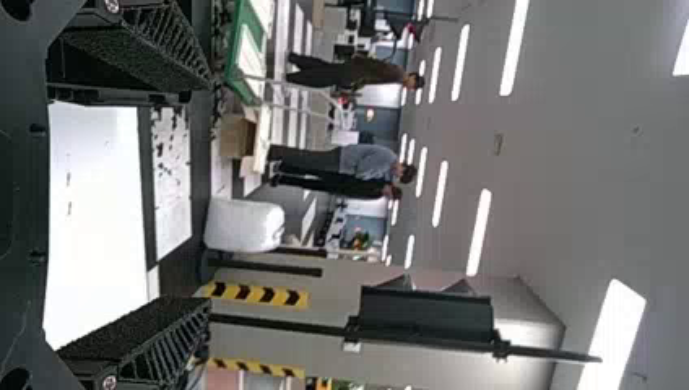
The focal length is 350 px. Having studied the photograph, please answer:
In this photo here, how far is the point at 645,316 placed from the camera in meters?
1.880

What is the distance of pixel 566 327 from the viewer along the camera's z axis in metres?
2.545

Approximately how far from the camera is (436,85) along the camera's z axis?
8330 millimetres

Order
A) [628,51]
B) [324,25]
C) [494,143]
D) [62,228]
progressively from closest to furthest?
1. [62,228]
2. [628,51]
3. [494,143]
4. [324,25]

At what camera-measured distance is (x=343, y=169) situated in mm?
4099

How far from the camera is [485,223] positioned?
4.367 m

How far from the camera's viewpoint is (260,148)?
314.9 cm

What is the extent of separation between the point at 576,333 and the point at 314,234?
7090mm

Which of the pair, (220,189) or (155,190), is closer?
(155,190)

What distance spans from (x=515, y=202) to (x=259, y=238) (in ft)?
8.597

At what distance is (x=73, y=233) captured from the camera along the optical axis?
1.447ft

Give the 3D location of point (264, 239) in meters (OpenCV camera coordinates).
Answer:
(-0.572, 0.329, 2.505)

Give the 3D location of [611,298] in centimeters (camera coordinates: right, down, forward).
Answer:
(162.3, 63.8, 212.0)

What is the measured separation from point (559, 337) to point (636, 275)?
0.809 m

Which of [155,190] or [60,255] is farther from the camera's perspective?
[155,190]

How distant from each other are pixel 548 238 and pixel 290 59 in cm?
365.9

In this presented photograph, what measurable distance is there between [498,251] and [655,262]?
2052 mm

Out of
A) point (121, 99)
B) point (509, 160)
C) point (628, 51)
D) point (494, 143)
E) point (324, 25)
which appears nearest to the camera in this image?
point (121, 99)

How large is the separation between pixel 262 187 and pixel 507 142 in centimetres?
288.4

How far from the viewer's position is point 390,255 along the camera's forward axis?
11.942m

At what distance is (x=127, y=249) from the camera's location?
54.9cm

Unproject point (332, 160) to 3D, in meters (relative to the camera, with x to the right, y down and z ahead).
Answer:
(-0.144, -0.390, 4.126)
